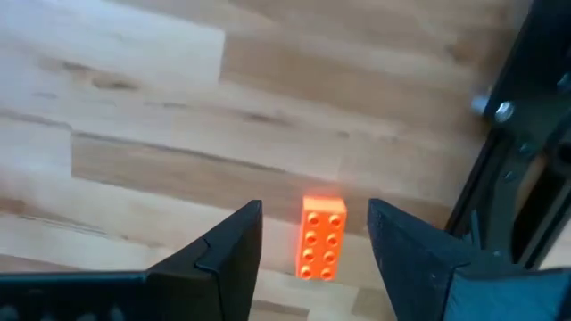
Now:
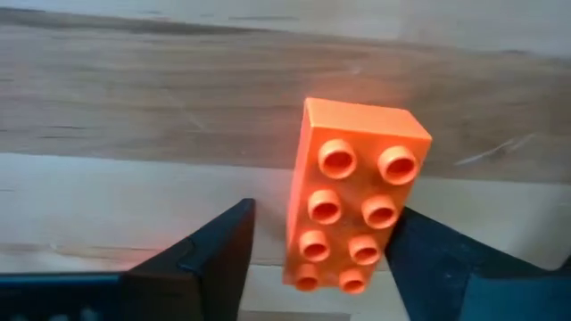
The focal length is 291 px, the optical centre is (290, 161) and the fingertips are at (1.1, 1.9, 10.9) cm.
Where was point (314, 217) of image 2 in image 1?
[307, 242]
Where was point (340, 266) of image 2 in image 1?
[320, 265]
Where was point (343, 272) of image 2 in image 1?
[321, 268]
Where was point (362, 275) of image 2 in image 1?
[330, 270]
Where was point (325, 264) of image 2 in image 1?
[313, 264]
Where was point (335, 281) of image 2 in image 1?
[318, 273]
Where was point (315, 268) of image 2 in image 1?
[309, 266]
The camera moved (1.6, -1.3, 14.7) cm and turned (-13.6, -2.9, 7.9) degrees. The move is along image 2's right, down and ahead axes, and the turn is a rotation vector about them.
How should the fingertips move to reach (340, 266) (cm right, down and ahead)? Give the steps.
Match in image 1: (320, 265)
Lens distortion: small
Without the rotation = (320, 265) rotated by (13.6, 2.9, -7.9) degrees = (342, 187)
Parallax in y = 187 - 266 = -79 px
Pixels from centre = 187 - 161 = 26 px
Depth = (focal length · move down - pixels from centre · move ahead) / parallax = (291 · (-1.3) - 26 · 14.7) / (-79) = (-378.3 - 382.2) / (-79) = -760.5 / (-79) = 9.6 cm
Right of the camera = (x - centre x) · depth / focal length = (340 - 290) · 9.6 / 291 = 1.6 cm
Down from the camera = (y - centre y) · depth / focal length = (266 - 161) · 9.6 / 291 = 3.5 cm
From the fingertips = (right, down, depth) - fingertips = (1.6, 3.5, 9.6) - (1.1, 1.9, 10.9) = (0.5, 1.6, -1.3) cm
Would closing now pinch that exact spot? maybe
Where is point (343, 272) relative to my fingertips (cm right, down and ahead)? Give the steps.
Match in image 1: (321, 268)
Lens distortion: small
Without the rotation = (321, 268) rotated by (13.6, 2.9, -7.9) degrees = (343, 189)
Parallax in y = 189 - 272 = -83 px
Pixels from centre = 189 - 161 = 28 px
Depth = (focal length · move down - pixels from centre · move ahead) / parallax = (291 · (-1.3) - 28 · 14.7) / (-83) = (-378.3 - 411.6) / (-83) = -789.9 / (-83) = 9.5 cm
Right of the camera = (x - centre x) · depth / focal length = (343 - 290) · 9.5 / 291 = 1.7 cm
Down from the camera = (y - centre y) · depth / focal length = (272 - 161) · 9.5 / 291 = 3.6 cm
From the fingertips = (right, down, depth) - fingertips = (1.7, 3.6, 9.5) - (1.1, 1.9, 10.9) = (0.6, 1.7, -1.4) cm
Would closing now pinch that exact spot? maybe
